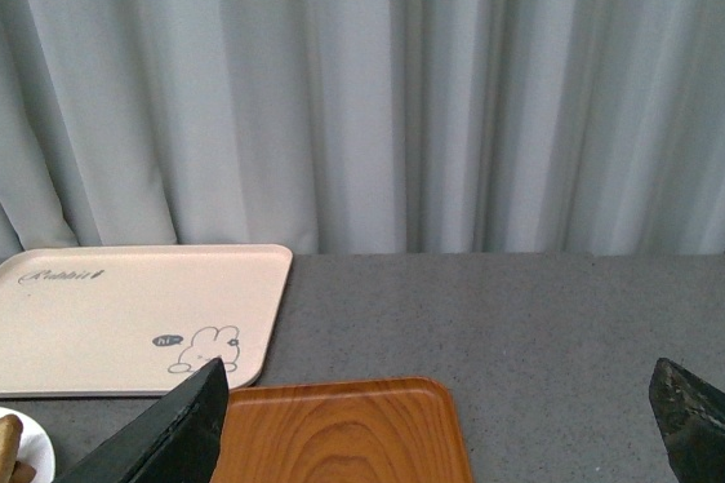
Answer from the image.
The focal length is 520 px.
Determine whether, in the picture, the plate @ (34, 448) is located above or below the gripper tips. below
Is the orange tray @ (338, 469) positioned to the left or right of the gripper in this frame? left
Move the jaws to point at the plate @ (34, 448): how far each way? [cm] left by 28.3 centimeters, down by 25.9 centimeters
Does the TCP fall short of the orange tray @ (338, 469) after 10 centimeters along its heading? yes
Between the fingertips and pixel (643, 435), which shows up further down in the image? pixel (643, 435)
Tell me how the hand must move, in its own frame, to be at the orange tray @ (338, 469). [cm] left by 4.6 centimeters, down by 27.7 centimeters, forward by 18.8 centimeters
